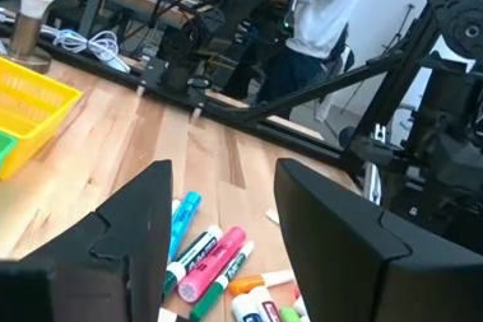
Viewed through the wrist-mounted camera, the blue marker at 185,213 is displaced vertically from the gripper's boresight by 195mm down.
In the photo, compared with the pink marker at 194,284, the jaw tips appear higher.
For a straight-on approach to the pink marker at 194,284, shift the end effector 8mm left and 195mm down.
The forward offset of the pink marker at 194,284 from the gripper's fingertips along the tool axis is 171mm.
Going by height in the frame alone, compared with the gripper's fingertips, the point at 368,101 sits higher.
